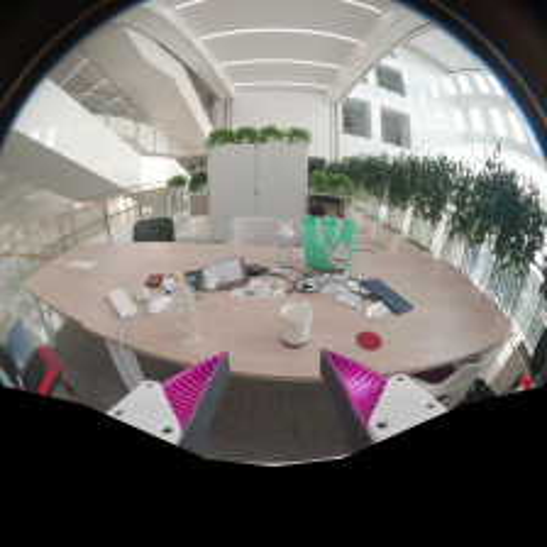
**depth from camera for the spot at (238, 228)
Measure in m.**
1.53 m.

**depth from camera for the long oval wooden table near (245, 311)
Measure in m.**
0.76 m.

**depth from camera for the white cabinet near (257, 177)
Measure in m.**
3.08 m.

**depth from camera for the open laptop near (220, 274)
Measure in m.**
0.97 m.

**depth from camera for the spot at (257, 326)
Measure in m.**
0.68 m.

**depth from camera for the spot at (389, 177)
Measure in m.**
3.33 m.

